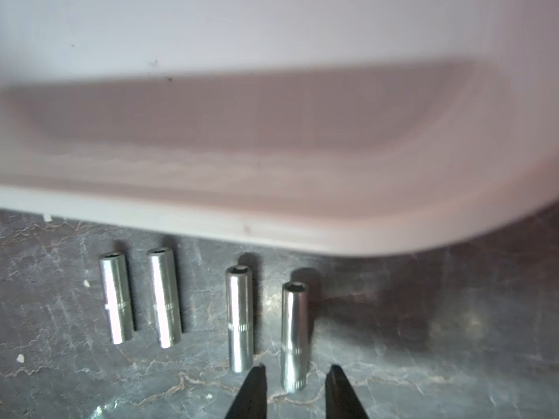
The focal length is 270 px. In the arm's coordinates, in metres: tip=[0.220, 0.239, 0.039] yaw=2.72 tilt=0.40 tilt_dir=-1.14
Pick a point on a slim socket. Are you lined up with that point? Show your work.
Slim socket: at (295, 327)
Going straight down, the gripper lands at: (313, 337)
Error right in the image ≈ -0.006 m
Error up in the image ≈ 0.007 m
Image right, in the arm's axes = (cos(yaw), sin(yaw)) = (cos(2.72), sin(2.72)) = (-0.912, 0.409)
Image up, in the arm's axes = (-sin(yaw), cos(yaw)) = (-0.409, -0.912)
Move = error right × image right + error up × image up = -0.006 × (-0.912, 0.409) + 0.007 × (-0.409, -0.912) = (0.003, -0.009) m
Goal = tip + move = (0.220, 0.239) + (0.003, -0.009) = (0.223, 0.230) m
Distance to move = √(0.003² + (-0.009)²) = 0.009 m
Lined up (within 0.02 m)? 0.009 < 0.02, so yes
